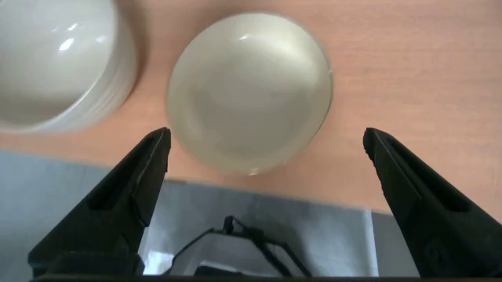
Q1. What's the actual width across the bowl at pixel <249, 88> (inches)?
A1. 6.0in

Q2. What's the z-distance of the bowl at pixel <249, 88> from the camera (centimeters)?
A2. 25.2cm

